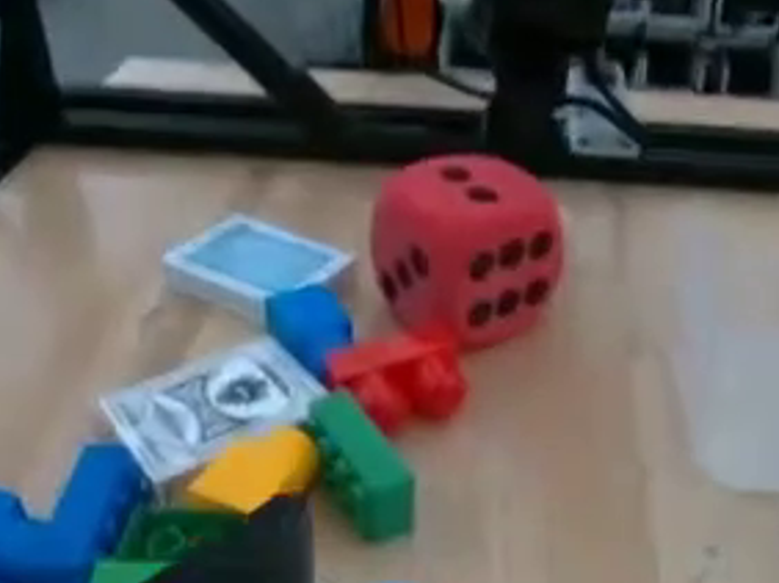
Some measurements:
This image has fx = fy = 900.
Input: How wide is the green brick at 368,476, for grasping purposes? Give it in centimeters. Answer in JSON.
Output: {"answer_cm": 3.4}
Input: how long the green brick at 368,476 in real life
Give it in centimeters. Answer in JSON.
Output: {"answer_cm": 6.9}
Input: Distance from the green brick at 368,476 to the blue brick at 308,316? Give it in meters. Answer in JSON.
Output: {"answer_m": 0.117}
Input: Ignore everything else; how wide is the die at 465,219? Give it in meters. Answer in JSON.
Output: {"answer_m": 0.101}
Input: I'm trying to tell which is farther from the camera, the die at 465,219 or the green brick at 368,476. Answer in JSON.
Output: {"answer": "die"}
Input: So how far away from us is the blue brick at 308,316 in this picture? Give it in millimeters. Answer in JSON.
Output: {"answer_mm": 450}
